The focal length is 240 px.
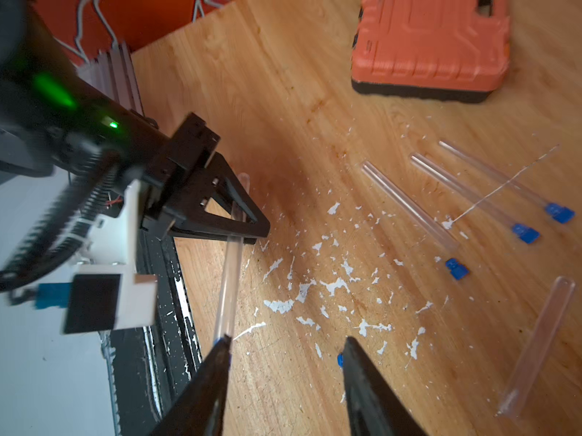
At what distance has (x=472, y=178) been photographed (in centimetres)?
32.2

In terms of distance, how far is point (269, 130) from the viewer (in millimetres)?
394

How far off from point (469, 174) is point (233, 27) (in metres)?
0.491

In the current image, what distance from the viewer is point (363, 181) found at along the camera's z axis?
34.3 cm

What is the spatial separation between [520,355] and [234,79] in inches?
21.04

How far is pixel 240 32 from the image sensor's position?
0.475m

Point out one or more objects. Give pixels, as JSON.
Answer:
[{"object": "loose stopper", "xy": [340, 358]}]

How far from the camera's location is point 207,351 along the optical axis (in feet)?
1.007

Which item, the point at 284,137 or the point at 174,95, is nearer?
the point at 284,137

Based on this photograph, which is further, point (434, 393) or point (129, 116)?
point (434, 393)

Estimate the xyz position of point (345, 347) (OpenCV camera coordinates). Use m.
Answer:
(0.020, 0.046, 0.094)

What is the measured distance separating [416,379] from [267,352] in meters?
0.166

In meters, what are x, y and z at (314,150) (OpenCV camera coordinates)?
(0.035, -0.096, 0.370)

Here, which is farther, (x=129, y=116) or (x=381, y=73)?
(x=381, y=73)

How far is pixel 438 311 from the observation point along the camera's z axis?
28.4 cm

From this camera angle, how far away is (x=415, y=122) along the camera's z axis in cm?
35.8

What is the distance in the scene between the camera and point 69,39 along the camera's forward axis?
472 mm

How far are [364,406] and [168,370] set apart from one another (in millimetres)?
321
